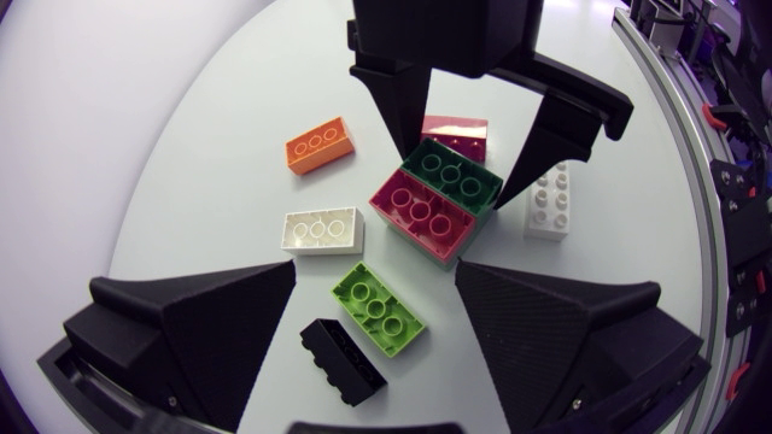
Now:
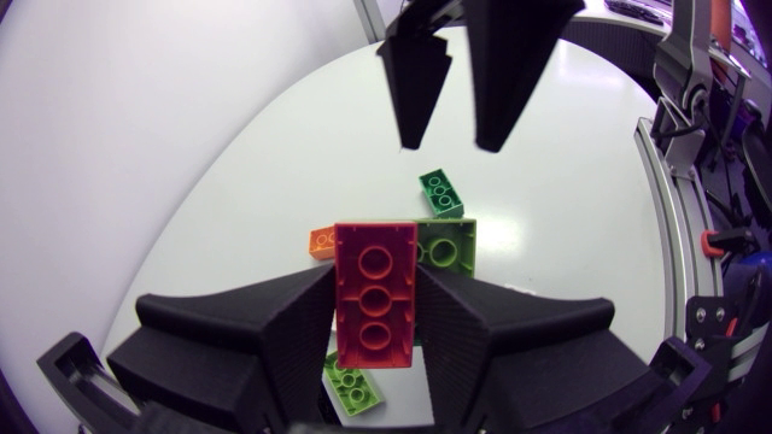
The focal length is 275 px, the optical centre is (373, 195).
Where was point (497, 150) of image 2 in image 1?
moved
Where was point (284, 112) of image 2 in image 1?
[235, 52]
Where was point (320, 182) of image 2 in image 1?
[287, 98]
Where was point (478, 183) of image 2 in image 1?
hidden
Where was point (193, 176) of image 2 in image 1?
[149, 142]
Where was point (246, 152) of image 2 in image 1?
[200, 98]
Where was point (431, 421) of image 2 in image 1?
hidden
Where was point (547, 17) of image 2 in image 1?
moved
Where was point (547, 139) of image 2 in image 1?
hidden
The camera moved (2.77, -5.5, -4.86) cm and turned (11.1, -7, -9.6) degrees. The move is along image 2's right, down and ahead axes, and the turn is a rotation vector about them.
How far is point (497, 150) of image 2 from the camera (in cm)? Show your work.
Same point in image 1: it moved, so can't triangulate
Depth by eye ~ 9.5 cm
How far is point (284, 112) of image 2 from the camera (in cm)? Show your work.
Same point in image 1: (235, 52)
Lens distortion: too large to triangulate
Depth by eye ~ 64.5 cm
